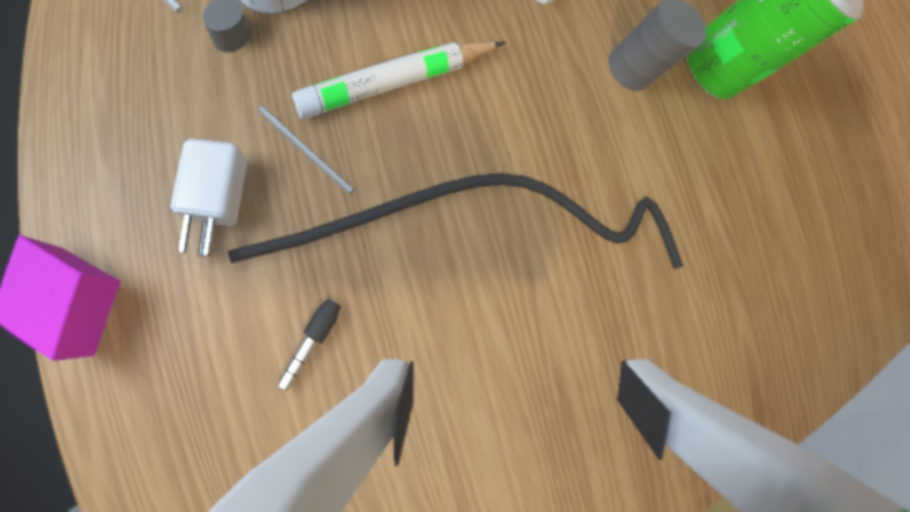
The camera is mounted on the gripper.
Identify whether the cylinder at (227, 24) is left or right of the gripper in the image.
Left.
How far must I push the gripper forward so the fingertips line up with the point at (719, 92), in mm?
~173 millimetres.
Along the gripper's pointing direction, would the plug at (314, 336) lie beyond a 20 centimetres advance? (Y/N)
N.
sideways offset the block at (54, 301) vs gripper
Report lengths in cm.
20.0 centimetres left.
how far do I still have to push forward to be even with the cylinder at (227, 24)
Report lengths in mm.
~92 millimetres.
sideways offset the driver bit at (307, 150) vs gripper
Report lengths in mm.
99 millimetres left.
